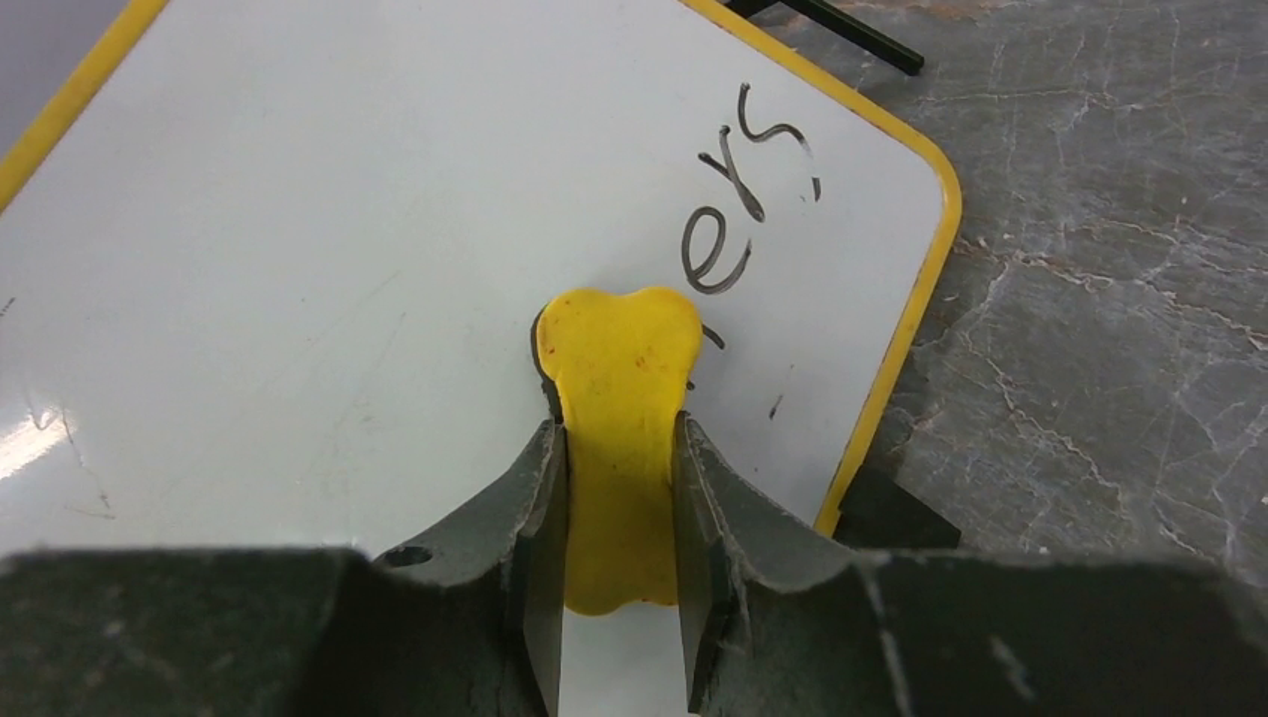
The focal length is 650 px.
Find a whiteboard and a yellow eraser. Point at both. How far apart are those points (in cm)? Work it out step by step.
Whiteboard: at (346, 172), depth ≈ 15.6 cm
Yellow eraser: at (618, 342), depth ≈ 14.0 cm
Gap across the image ≈ 7.8 cm
Depth gap = 15.6 - 14.0 = 1.6 cm
Distance = sqrt(gap across the image^2 + depth gap^2) = sqrt(7.8^2 + 1.6^2) = 8.0 cm
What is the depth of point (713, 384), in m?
0.168
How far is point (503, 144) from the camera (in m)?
0.165
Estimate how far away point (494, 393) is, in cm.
15.7
